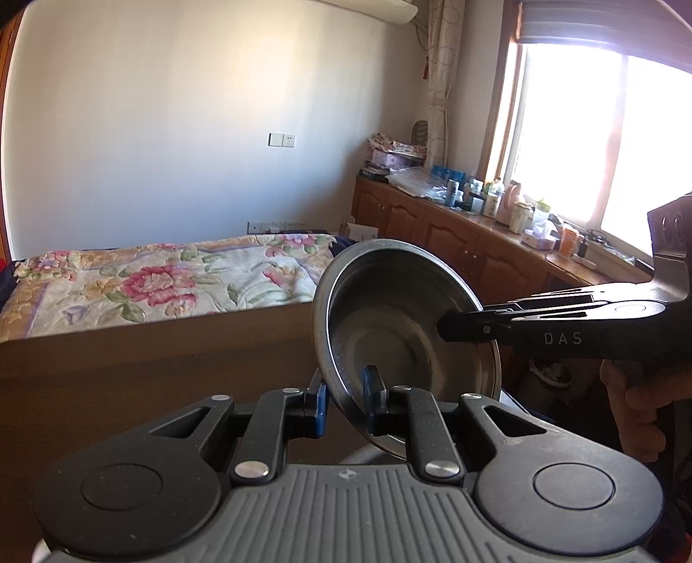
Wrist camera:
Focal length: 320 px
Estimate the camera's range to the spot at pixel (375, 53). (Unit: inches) 68.2
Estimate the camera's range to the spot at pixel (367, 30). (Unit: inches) 63.5
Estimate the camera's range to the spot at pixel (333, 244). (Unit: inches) 55.1
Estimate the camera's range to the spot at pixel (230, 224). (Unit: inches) 77.1
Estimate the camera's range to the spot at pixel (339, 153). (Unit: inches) 80.7
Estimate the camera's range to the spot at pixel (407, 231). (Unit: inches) 71.2
